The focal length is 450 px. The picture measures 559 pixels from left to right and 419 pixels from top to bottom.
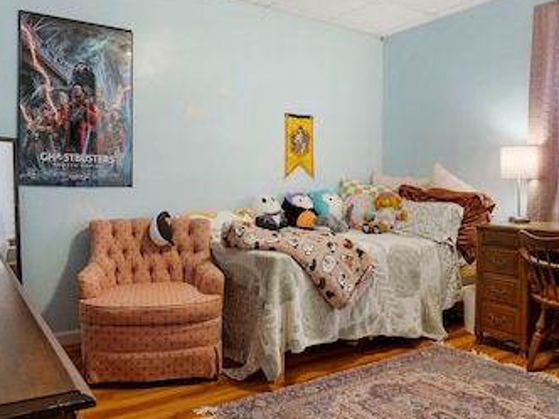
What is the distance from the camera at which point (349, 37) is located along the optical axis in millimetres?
4397

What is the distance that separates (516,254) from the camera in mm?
3062

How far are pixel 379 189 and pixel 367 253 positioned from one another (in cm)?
130

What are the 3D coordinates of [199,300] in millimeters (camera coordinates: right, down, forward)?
(-442, 486, 2435)

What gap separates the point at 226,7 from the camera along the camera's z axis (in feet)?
11.6

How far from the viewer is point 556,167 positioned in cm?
349

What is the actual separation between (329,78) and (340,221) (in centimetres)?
139

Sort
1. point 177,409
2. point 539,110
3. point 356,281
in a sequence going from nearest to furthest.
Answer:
point 177,409 < point 356,281 < point 539,110

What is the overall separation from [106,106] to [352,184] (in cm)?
227

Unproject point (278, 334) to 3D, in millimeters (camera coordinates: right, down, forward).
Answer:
(-21, 660, 2482)

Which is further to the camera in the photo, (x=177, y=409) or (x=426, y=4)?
(x=426, y=4)

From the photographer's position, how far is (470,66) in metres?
3.99

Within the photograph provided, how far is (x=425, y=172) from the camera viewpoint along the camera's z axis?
4347 mm

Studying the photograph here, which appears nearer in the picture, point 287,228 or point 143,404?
point 143,404

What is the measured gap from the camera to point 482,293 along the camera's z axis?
128 inches

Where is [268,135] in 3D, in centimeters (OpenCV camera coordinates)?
(-11, -63, 382)

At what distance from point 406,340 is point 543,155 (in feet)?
5.44

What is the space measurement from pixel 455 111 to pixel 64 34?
10.5ft

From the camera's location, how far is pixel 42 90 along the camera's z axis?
8.91 ft

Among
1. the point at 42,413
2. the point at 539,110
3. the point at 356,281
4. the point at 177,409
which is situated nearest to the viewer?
the point at 42,413

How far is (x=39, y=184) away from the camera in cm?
273

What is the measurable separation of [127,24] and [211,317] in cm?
210

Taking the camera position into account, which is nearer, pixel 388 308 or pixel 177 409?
pixel 177 409
